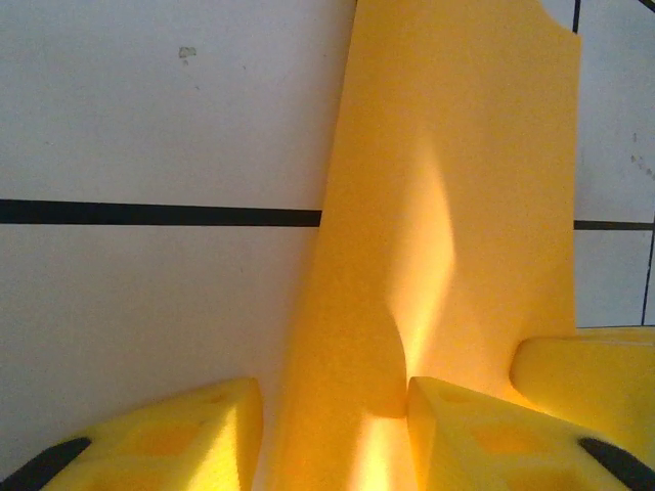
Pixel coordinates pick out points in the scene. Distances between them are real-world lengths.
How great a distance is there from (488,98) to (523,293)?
2.66 inches

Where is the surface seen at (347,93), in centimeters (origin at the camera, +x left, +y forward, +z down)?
(-0.5, 9.7, -3.7)

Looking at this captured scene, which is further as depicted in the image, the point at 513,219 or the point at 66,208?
the point at 513,219

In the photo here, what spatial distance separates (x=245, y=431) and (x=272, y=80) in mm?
73

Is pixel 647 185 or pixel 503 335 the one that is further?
pixel 647 185

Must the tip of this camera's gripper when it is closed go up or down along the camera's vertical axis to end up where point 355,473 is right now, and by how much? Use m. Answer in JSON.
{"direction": "down", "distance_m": 0.024}

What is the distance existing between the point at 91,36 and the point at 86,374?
0.060 metres

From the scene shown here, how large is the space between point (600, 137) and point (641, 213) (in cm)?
6.0

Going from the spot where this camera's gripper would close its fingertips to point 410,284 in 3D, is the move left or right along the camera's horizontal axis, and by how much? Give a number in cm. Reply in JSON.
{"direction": "right", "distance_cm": 2.1}

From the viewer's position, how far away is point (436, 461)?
7.1 cm

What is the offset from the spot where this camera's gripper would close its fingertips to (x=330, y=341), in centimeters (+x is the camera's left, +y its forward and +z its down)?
(0.0, 0.6, -1.1)

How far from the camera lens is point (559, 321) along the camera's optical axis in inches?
6.11

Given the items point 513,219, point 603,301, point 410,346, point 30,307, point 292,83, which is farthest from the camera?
point 603,301

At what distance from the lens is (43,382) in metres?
0.070

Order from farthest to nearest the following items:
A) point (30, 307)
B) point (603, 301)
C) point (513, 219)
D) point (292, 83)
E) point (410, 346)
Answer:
point (603, 301), point (513, 219), point (410, 346), point (292, 83), point (30, 307)

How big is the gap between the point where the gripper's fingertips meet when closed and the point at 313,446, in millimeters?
17

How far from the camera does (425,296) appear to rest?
0.365 ft

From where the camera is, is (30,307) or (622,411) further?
(622,411)

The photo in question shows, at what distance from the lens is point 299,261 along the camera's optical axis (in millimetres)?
96

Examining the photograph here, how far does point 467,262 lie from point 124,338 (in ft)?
0.305

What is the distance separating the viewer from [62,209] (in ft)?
0.227

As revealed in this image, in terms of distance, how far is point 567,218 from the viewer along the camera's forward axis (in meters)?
0.153

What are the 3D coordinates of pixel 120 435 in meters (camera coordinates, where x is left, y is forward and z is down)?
(0.033, 0.065, 0.030)

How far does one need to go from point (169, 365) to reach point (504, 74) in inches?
4.79

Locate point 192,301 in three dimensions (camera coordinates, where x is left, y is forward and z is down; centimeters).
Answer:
(2.7, 8.3, 1.1)

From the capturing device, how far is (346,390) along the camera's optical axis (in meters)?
0.102

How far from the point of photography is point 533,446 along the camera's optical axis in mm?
66
